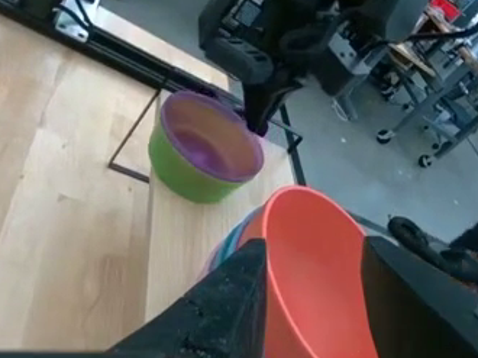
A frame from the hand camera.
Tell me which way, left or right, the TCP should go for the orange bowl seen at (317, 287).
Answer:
Right.
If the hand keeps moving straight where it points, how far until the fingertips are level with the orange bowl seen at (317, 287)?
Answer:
19.9 centimetres.
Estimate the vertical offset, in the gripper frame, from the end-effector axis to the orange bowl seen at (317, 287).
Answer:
Down: 14.1 centimetres.
